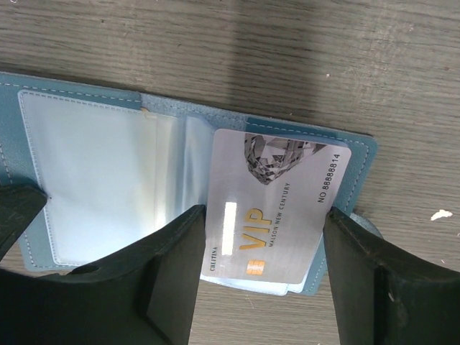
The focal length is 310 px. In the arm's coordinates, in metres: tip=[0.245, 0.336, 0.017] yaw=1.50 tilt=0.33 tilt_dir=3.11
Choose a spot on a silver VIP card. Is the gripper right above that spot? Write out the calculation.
Silver VIP card: pixel (277, 175)
Spot straight below the gripper: (263, 214)
Error right in the picture ≈ 0.006 m
Error up in the picture ≈ 0.027 m
Picture right, in the arm's axes = (cos(yaw), sin(yaw)) = (cos(1.50), sin(1.50)) = (0.071, 0.997)
Picture up, in the arm's axes = (-sin(yaw), cos(yaw)) = (-0.997, 0.071)
Move = error right · picture right + error up · picture up = 0.006 · (0.071, 0.997) + 0.027 · (-0.997, 0.071) = (-0.026, 0.008) m
Target = tip + move = (0.245, 0.336) + (-0.026, 0.008) = (0.219, 0.344) m
Length of the move = √((-0.026)² + 0.008²) = 0.027 m
Lined up (within 0.02 m)? 0.027 ≥ 0.02, so no
